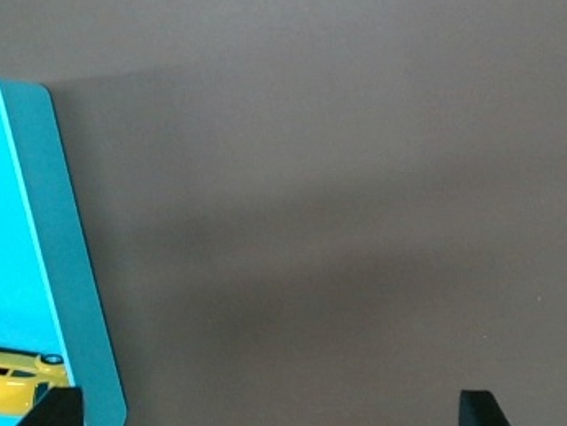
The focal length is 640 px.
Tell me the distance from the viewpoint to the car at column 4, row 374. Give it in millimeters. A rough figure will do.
539

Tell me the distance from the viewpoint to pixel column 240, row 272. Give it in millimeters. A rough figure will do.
544

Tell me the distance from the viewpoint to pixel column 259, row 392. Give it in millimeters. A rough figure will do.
570

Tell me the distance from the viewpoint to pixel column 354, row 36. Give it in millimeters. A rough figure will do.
494

